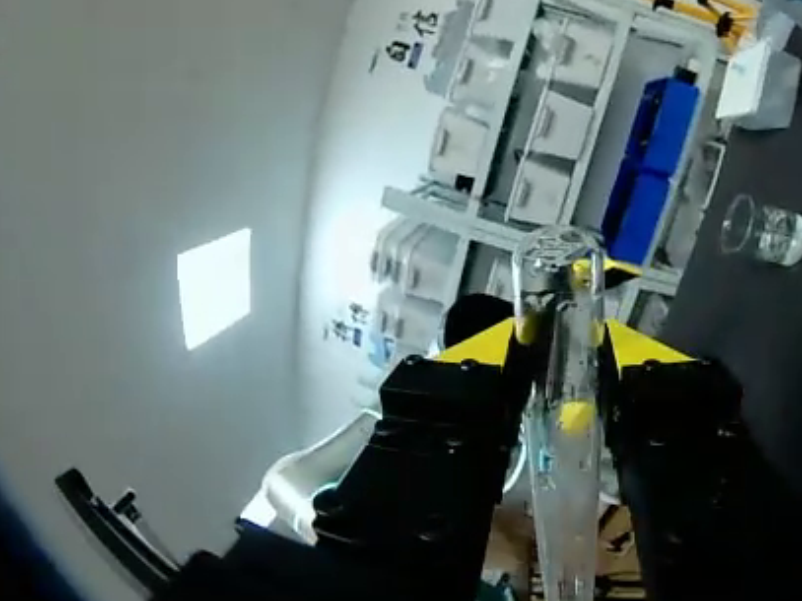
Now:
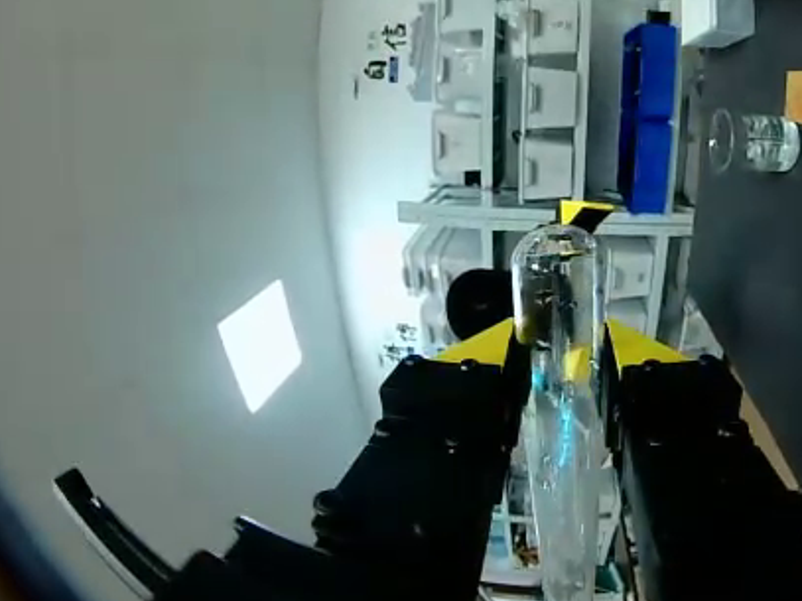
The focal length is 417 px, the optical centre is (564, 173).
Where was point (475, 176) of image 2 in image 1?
[467, 182]
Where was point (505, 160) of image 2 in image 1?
[500, 174]
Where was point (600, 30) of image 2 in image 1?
[623, 72]
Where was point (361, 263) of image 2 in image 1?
[332, 234]
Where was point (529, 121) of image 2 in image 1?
[534, 143]
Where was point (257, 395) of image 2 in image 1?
[197, 334]
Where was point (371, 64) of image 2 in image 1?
[395, 44]
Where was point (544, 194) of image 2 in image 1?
[531, 217]
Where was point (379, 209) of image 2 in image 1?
[363, 189]
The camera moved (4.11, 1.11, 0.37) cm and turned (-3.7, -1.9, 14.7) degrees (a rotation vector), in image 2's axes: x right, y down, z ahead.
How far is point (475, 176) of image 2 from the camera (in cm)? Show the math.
In image 1: (467, 182)
Lens distortion: small
Corrected for the turn = (467, 182) rotated by (3.7, 1.9, -14.7) degrees = (483, 178)
Parallax in x = 483 - 475 = 8 px, too small to triangulate
Estimated depth ~ 212.3 cm
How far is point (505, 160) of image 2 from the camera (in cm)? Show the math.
In image 1: (500, 174)
Lens distortion: small
Corrected for the turn = (500, 174) rotated by (3.7, 1.9, -14.7) degrees = (513, 162)
Parallax in x = 513 - 505 = 8 px, too small to triangulate
Estimated depth ~ 226.3 cm
